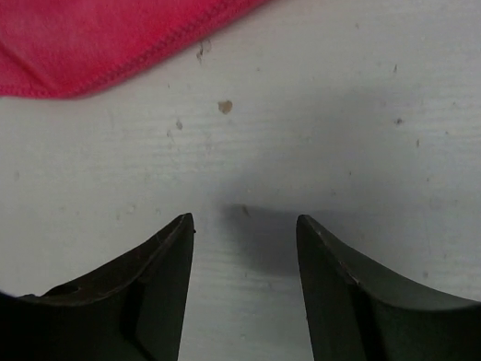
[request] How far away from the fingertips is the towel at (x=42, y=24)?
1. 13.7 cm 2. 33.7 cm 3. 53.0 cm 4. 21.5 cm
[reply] 1. 13.7 cm
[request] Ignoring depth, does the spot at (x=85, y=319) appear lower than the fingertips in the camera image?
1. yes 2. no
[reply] 1. yes
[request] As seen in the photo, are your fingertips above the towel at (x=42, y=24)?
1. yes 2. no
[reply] 2. no
